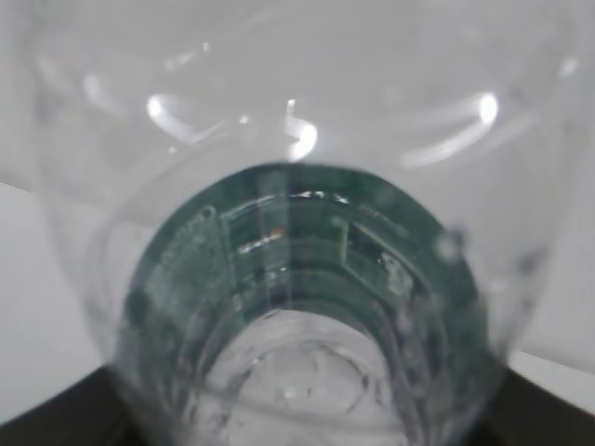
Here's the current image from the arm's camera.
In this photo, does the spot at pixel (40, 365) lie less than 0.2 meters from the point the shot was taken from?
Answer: no
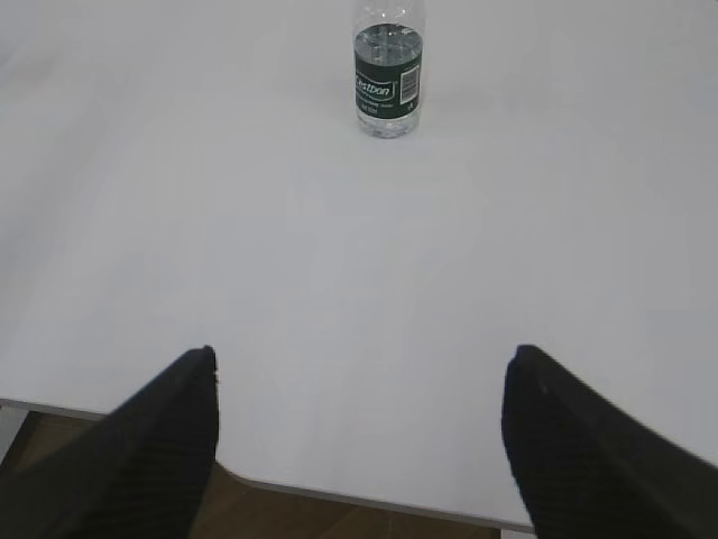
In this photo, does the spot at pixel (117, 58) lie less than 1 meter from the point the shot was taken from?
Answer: yes
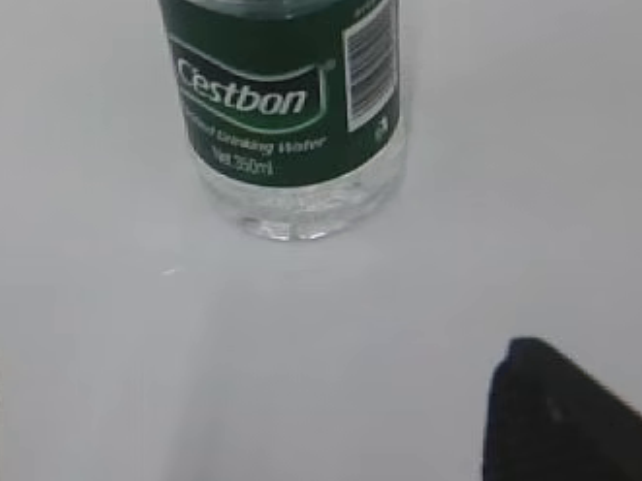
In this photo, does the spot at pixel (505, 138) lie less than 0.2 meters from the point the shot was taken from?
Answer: no
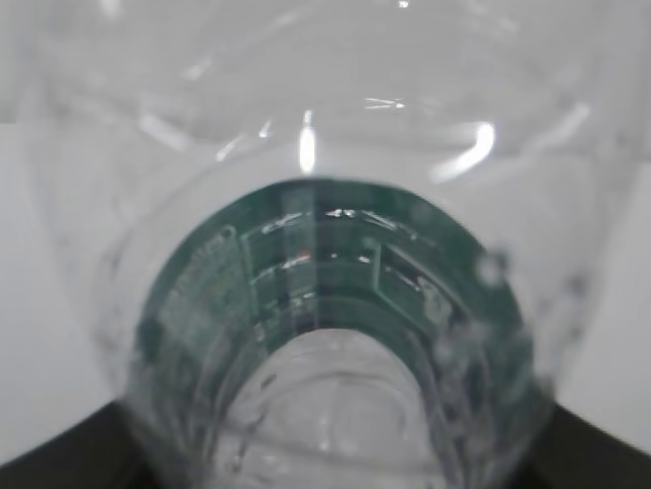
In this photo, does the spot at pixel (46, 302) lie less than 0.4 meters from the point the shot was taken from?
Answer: yes
